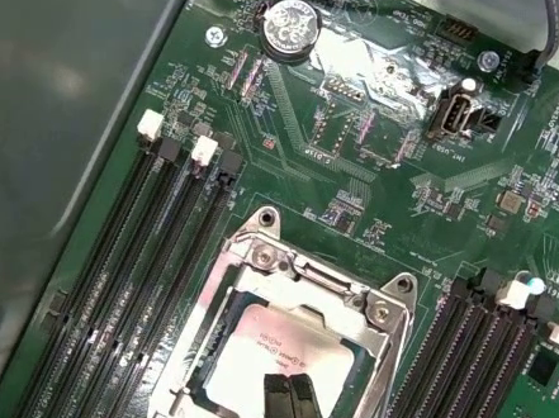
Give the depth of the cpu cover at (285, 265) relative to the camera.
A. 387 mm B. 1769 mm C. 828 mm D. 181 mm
D
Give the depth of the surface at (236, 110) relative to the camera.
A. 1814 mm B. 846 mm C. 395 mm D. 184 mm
D
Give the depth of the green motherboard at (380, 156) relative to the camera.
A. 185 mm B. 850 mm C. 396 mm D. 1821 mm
A
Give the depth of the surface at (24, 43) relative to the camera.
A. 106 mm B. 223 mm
A
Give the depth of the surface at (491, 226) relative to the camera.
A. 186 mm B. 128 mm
A
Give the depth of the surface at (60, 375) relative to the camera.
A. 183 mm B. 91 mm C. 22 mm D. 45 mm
A
